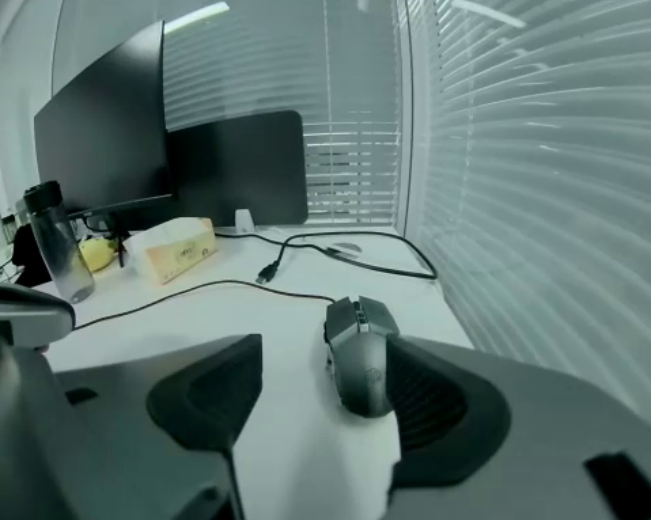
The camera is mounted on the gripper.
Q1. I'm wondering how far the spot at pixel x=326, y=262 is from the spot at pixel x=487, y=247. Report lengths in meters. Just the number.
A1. 0.231

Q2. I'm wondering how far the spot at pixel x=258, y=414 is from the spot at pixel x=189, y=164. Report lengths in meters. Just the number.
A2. 0.476

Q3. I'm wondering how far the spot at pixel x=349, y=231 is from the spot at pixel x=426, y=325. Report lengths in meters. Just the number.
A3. 0.274

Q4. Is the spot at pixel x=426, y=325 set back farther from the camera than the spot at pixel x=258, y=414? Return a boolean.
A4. True

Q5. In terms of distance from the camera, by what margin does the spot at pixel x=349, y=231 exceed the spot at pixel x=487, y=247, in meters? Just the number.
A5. 0.210

